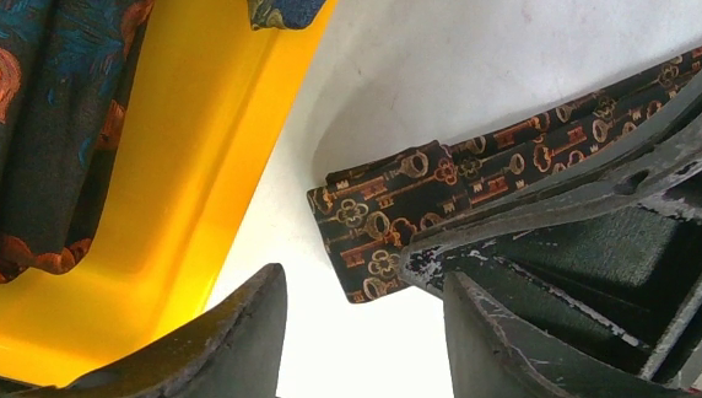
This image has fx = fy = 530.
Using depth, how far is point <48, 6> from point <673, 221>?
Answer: About 16.3 cm.
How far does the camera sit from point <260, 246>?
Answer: Depth: 22.3 cm.
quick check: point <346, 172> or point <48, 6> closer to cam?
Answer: Point <48, 6> is nearer the lens.
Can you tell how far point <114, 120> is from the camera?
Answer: Close to 17.7 cm.
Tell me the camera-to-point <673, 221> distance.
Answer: Depth: 12.2 cm.
